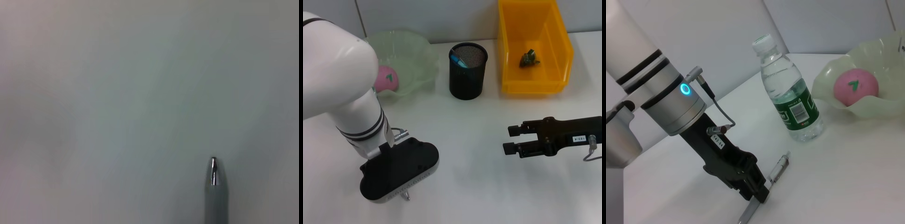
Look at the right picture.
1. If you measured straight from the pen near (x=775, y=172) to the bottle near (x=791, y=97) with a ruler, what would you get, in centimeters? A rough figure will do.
11cm.
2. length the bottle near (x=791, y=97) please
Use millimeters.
177mm.
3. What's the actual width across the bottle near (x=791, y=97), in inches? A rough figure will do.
2in.
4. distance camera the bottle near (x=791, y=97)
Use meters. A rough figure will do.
0.42m.
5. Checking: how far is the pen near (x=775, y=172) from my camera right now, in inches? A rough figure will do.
17in.
